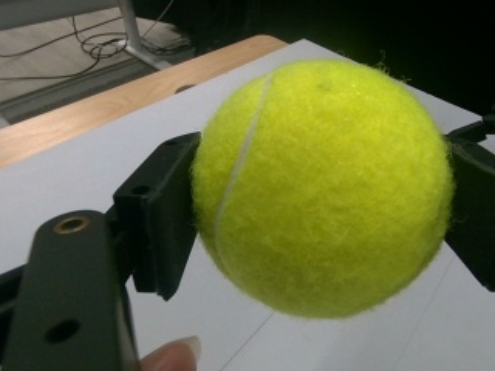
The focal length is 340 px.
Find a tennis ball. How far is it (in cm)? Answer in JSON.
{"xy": [322, 183], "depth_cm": 7.6}
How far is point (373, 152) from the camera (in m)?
0.08
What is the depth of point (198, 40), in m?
1.95
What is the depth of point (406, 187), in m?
0.08
